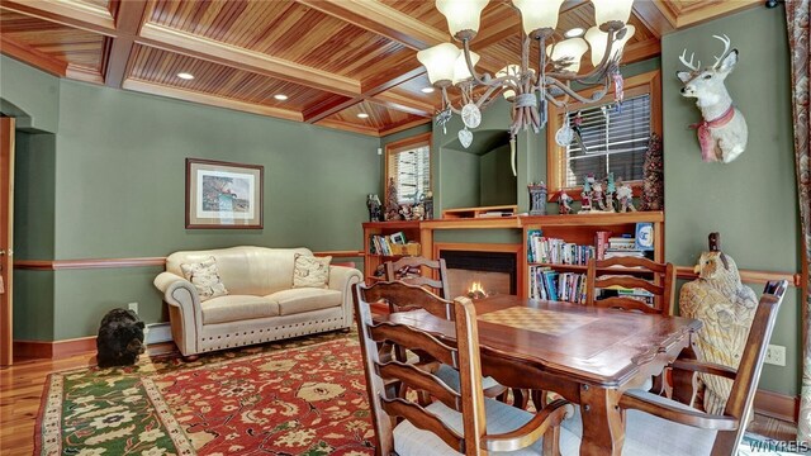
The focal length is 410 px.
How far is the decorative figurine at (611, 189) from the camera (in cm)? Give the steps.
Endpoints: (610, 172), (611, 211)
True span ≈ 30.8 cm
Span in the image = √((611 - 610)² + (211 - 172)²) = 39 px
Depth = focal length · true span / span in the image = 410 · 30.8 / 39 = 323.8 cm
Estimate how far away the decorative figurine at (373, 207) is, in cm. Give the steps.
Endpoints: (371, 193), (377, 221)
True span ≈ 39.2 cm
Span in the image = √((377 - 371)² + (221 - 193)²) = 29 px
Depth = focal length · true span / span in the image = 410 · 39.2 / 29 = 554.2 cm
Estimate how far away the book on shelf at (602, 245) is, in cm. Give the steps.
Endpoints: (603, 231), (597, 259)
True span ≈ 23.0 cm
Span in the image = √((603 - 597)² + (259 - 231)²) = 29 px
Depth = focal length · true span / span in the image = 410 · 23.0 / 29 = 325.2 cm
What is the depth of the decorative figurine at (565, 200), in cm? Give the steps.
Endpoints: (564, 190), (563, 214)
True span ≈ 20.6 cm
Span in the image = √((564 - 563)² + (214 - 190)²) = 24 px
Depth = focal length · true span / span in the image = 410 · 20.6 / 24 = 351.9 cm
